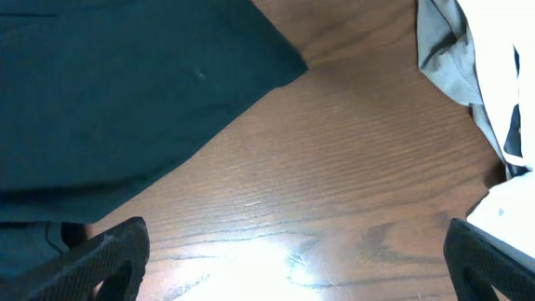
| the dark cloth @ (140,61) offset from gripper (L/R) | left by 0.173 meters |
| TCP to the dark cloth @ (140,61) along tool axis | 0.261 meters |
